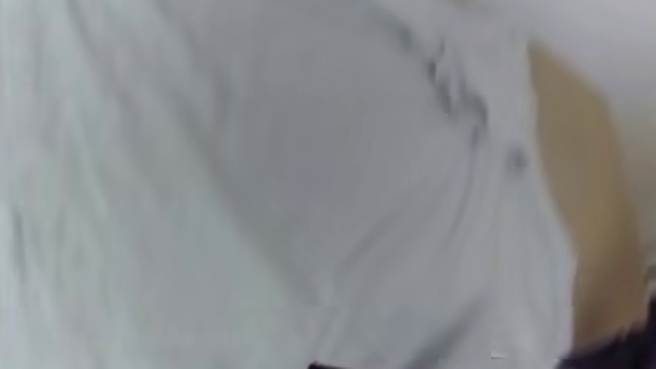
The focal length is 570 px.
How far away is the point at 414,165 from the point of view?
48.9cm

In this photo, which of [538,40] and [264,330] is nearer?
[264,330]

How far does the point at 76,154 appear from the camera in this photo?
29.8 cm

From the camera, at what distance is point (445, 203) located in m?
0.502

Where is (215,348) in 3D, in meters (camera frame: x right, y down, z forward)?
(-0.063, 0.095, 0.316)

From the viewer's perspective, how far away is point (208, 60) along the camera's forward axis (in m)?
0.382

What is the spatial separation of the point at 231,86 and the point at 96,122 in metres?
0.106

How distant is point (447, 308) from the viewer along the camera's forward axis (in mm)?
463

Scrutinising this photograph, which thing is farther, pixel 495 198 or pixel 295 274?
pixel 495 198

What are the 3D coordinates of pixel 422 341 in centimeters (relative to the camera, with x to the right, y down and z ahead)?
(7.9, 11.9, 43.2)

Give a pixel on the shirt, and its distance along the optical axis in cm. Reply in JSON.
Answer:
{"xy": [159, 190], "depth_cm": 32.4}

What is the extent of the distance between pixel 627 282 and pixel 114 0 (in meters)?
0.786

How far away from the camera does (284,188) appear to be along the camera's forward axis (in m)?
0.386

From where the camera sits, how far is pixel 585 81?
0.911 metres

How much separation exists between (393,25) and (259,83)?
0.669 feet

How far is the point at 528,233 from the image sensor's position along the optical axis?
23.31 inches

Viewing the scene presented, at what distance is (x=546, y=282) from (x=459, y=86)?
22.7 cm
